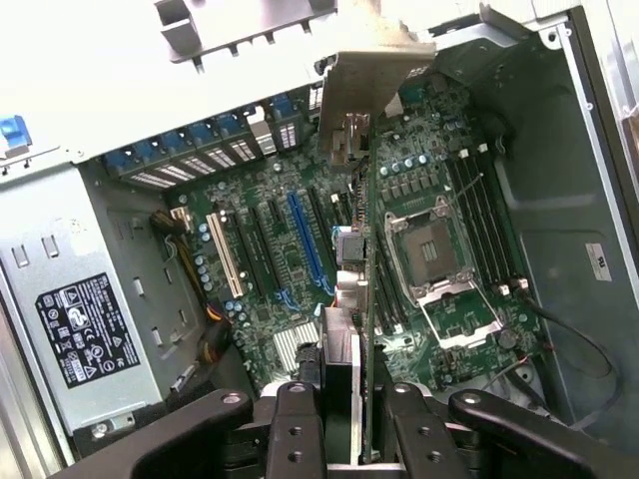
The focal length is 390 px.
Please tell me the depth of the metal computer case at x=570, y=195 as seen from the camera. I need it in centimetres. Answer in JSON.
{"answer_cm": 30.8}
